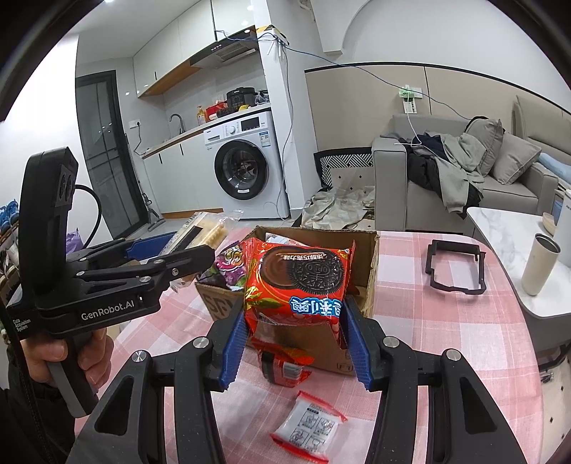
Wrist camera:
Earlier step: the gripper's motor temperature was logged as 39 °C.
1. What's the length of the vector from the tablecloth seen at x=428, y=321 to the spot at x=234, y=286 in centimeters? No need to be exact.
About 28 cm, straight-line.
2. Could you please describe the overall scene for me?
A robot or hand-held gripper is working over a pink-patterned surface, with a brown box and several snack packets in front of it. Behind it is a bright living space with seating, white cabinets and a laundry appliance. Part of a person's hand is visible at the left edge, by a black device.
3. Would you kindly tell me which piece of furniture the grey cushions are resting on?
The grey cushions are resting on the grey sofa.
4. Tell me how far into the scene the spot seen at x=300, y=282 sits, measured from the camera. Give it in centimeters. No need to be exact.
Somewhere near 11 cm.
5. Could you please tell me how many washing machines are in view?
There is one washing machine in view.
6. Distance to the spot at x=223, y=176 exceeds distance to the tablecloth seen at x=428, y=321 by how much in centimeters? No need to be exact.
The spot at x=223, y=176 sits 153 cm further back.
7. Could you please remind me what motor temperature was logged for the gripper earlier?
The gripper's motor temperature was logged as 39 °C.
